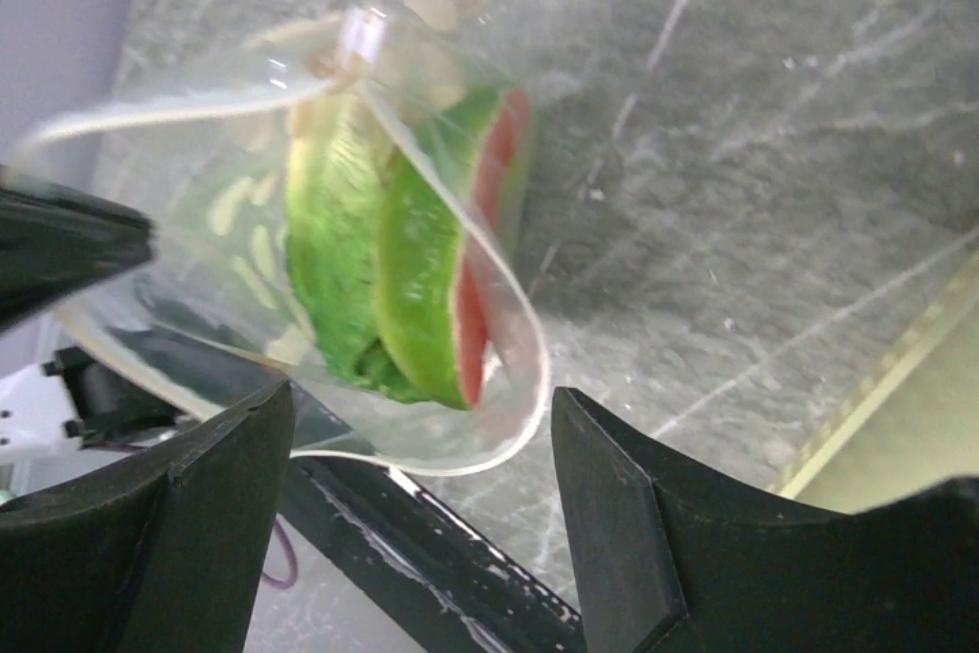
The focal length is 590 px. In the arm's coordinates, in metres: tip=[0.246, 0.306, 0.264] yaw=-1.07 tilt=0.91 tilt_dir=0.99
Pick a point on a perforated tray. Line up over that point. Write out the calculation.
Perforated tray: pixel (917, 429)
Where the gripper would land: (649, 319)
Gap right in the image ≈ 0.136 m
Gap up in the image ≈ -0.051 m
Image right, in the arm's axes = (cos(yaw), sin(yaw)) = (cos(-1.07), sin(-1.07)) = (0.480, -0.877)
Image up, in the arm's axes = (-sin(yaw), cos(yaw)) = (0.877, 0.480)
Move = gap right × image right + gap up × image up = 0.136 × (0.480, -0.877) + (-0.051) × (0.877, 0.480) = (0.021, -0.144) m
Target = tip + move = (0.246, 0.306) + (0.021, -0.144) = (0.267, 0.162) m
Length of the move = √(0.021² + (-0.144)²) = 0.146 m
Lined up already (within 0.02 m)? 0.146 ≥ 0.02, so no
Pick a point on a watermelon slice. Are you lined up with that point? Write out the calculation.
Watermelon slice: pixel (428, 309)
Where the gripper would land: (649, 319)
Gap right in the image ≈ -0.042 m
Gap up in the image ≈ 0.016 m
Image right, in the arm's axes = (cos(yaw), sin(yaw)) = (cos(-1.07), sin(-1.07)) = (0.480, -0.877)
Image up, in the arm's axes = (-sin(yaw), cos(yaw)) = (0.877, 0.480)
Move = gap right × image right + gap up × image up = -0.042 × (0.480, -0.877) + 0.016 × (0.877, 0.480) = (-0.006, 0.045) m
Target = tip + move = (0.246, 0.306) + (-0.006, 0.045) = (0.240, 0.351) m
Length of the move = √((-0.006)² + 0.045²) = 0.045 m
Lined up (within 0.02 m)? 0.045 ≥ 0.02, so no
